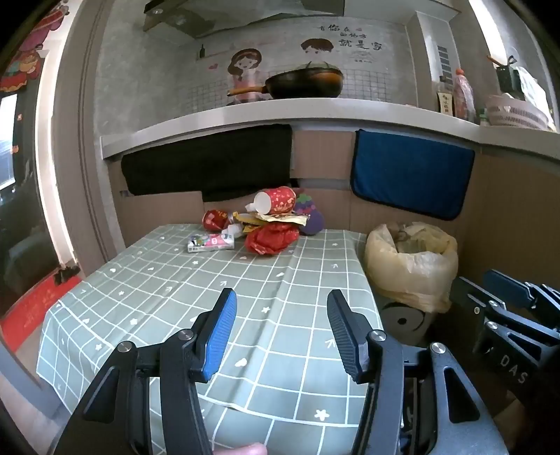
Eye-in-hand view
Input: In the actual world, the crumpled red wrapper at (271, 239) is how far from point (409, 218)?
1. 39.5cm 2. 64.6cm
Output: 1. 39.5cm
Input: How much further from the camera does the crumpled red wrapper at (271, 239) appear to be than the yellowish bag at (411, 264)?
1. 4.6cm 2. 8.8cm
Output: 2. 8.8cm
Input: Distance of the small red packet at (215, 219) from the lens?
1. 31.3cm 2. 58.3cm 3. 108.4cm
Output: 2. 58.3cm
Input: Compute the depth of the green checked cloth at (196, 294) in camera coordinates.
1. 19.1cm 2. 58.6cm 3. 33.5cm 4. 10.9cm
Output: 3. 33.5cm
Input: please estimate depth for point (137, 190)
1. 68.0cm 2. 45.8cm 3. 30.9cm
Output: 1. 68.0cm
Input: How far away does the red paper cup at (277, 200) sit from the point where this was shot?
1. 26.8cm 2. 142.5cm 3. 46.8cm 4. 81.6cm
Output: 3. 46.8cm
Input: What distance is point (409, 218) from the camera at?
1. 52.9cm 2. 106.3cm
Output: 1. 52.9cm
